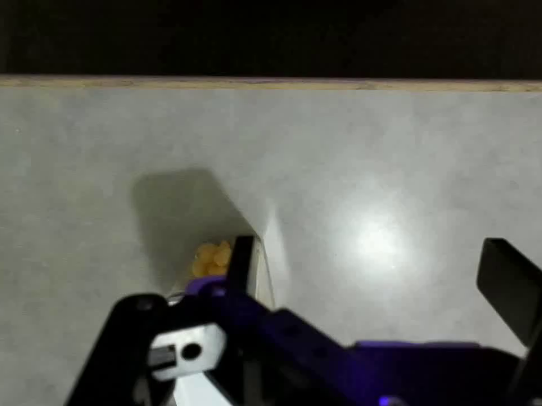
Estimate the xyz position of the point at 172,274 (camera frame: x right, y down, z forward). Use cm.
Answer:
(-13.5, 9.8, 57.8)

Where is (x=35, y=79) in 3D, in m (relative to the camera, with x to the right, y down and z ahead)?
(-0.280, -0.148, 0.512)

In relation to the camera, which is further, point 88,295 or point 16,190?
point 88,295

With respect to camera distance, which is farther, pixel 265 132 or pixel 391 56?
pixel 391 56

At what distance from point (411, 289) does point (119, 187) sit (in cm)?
41.5

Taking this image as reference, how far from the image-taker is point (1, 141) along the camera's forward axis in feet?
1.737

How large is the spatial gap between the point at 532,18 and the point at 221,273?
4.094 ft

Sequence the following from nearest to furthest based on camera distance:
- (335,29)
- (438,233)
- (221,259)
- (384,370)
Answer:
(384,370), (221,259), (438,233), (335,29)

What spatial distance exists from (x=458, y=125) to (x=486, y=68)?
0.917 metres

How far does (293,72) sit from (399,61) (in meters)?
0.324

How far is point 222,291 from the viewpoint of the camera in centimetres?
11.4

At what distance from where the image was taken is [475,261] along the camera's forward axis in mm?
550

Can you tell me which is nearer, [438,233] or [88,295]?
[438,233]

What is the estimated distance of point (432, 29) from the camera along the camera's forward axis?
1.212m

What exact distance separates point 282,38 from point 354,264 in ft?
2.972

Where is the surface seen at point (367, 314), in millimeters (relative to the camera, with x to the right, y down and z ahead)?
(139, 160, 586)

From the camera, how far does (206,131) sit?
510 mm

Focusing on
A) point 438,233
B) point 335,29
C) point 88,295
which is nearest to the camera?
point 438,233

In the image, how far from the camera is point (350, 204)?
53.1cm

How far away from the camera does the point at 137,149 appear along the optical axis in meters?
0.522

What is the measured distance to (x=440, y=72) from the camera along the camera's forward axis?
124.7 centimetres

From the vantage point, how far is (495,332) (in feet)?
1.925

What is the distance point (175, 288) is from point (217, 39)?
0.915 metres
